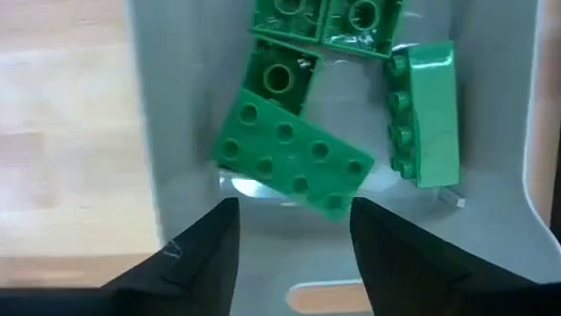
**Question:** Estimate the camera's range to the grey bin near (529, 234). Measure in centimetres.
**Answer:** It's about 14 centimetres away.

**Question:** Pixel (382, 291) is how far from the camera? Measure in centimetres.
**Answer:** I'd estimate 9 centimetres.

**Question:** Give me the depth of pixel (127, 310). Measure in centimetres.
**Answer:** Estimated at 4 centimetres.

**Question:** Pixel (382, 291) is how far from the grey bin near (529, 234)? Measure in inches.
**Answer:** Roughly 4 inches.

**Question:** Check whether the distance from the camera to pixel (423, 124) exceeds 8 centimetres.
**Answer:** yes

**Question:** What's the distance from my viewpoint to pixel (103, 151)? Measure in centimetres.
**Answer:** Its depth is about 19 centimetres.

